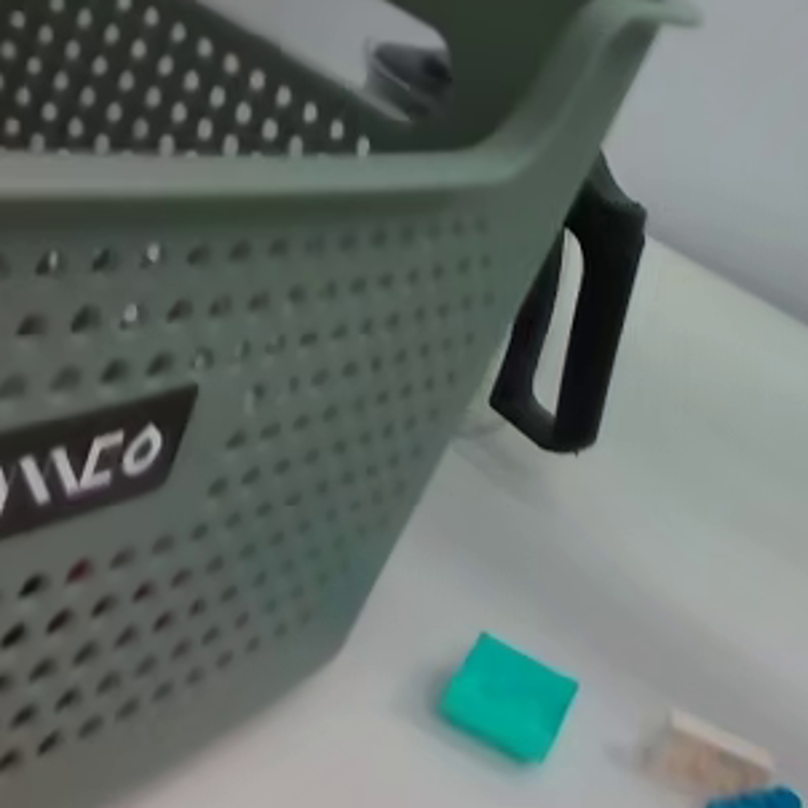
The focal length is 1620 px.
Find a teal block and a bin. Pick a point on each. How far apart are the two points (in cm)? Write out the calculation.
Teal block: pixel (509, 694), depth ~ 43.7 cm
Bin: pixel (84, 426), depth ~ 25.4 cm
Gap across the image ~ 10.8 cm
Depth gap = 43.7 - 25.4 = 18.3 cm
Distance = sqrt(gap across the image**2 + depth gap**2) = sqrt(10.8**2 + 18.3**2) = 21.2 cm
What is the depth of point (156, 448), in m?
0.27
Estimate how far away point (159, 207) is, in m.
0.24
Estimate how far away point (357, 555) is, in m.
0.38
